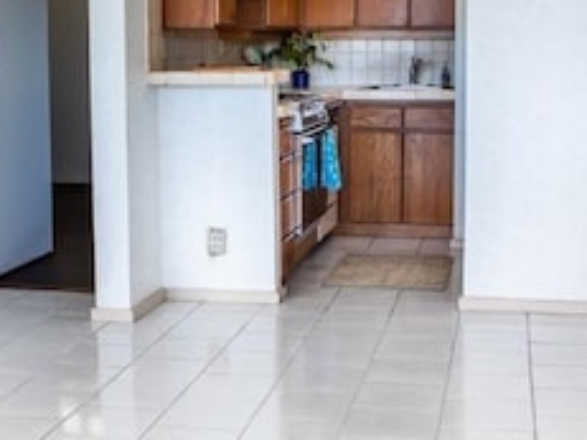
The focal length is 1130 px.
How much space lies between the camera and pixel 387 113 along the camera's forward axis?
717 centimetres

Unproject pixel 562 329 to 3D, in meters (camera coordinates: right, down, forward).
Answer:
(1.19, 0.48, 5.02)

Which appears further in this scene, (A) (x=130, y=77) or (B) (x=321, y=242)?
(B) (x=321, y=242)

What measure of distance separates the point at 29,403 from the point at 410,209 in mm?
3752

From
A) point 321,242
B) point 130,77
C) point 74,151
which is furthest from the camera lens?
point 74,151

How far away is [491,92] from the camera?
5179 mm

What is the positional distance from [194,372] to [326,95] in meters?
3.13

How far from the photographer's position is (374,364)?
447 centimetres

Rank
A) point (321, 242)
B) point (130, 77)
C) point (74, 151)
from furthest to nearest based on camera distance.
point (74, 151), point (321, 242), point (130, 77)

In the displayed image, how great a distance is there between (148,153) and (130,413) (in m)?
1.79

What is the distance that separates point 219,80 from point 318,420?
6.86 ft

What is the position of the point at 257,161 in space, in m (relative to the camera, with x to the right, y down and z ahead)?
(-0.17, -0.28, 5.40)

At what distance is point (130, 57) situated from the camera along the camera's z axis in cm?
509

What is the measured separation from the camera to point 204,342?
15.7ft

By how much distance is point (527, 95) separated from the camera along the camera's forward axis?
5.16m

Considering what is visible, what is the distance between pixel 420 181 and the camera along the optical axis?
720cm

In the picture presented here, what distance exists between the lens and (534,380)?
14.0ft

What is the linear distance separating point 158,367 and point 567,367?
62.9 inches

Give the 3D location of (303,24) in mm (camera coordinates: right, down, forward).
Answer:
(67, -1333, 7611)

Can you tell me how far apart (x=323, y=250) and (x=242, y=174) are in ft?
4.96

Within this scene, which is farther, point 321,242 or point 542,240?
point 321,242

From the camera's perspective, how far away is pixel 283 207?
5.71 m
